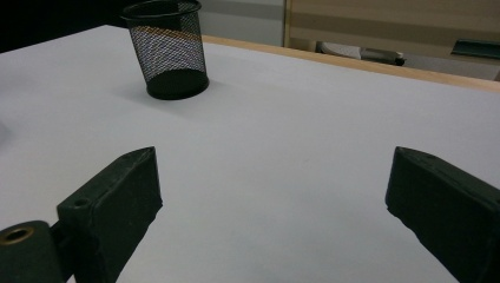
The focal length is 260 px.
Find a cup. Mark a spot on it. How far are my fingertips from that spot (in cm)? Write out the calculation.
Where the fingertips would meet: at (269, 156), depth: about 11.2 cm
Cup: at (162, 20), depth: about 26.1 cm
Ahead = object depth - fingertip depth = 26.1 - 11.2 = 14.9 cm
Right of the fingertips: about -9.8 cm
Down from the fingertips: about -13.0 cm
Total distance = sqrt(ahead^2 + right^2 + down^2) = sqrt(14.9^2 + (-9.8)^2 + (-13.0)^2) = 22.1 cm
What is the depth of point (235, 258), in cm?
15.8
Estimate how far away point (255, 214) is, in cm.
18.3
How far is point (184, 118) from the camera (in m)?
0.284
